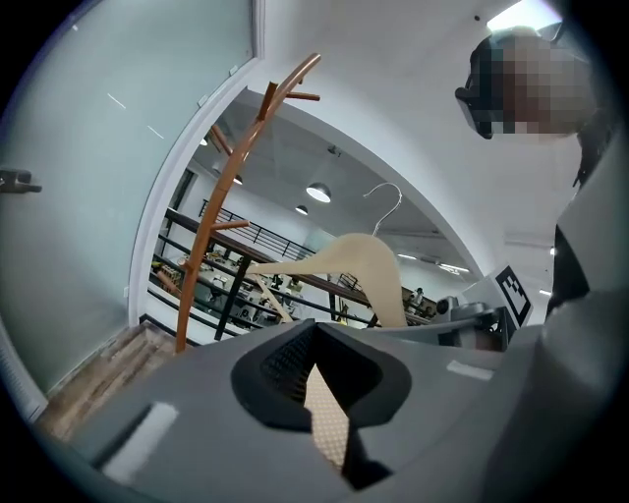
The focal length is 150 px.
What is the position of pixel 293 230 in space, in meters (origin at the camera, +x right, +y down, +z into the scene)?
(-1.061, -1.006, 7.120)

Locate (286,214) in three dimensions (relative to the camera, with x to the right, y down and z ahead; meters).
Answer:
(-1.381, -1.755, 6.954)

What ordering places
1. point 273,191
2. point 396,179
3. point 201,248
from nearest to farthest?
point 201,248
point 396,179
point 273,191

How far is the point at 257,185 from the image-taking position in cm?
618.4

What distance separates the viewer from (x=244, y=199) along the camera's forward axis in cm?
653.4

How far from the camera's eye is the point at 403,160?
1.240 meters

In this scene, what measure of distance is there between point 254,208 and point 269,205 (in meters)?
0.777

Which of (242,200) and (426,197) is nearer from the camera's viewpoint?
(426,197)

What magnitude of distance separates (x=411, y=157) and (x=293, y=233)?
6237 millimetres

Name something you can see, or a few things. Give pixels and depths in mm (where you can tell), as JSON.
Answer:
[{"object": "frosted glass wall", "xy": [87, 147]}, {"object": "hanger", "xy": [360, 260]}, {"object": "rack", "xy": [222, 195], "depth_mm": 294}]

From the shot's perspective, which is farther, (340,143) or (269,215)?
(269,215)

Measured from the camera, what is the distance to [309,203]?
6.472 m

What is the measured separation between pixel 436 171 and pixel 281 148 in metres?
4.284

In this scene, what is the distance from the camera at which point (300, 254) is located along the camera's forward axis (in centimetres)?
743.3

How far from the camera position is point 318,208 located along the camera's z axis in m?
6.570

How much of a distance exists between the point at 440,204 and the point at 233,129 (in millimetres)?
5472

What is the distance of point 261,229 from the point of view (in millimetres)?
6840

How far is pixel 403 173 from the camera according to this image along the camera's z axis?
123.6 cm
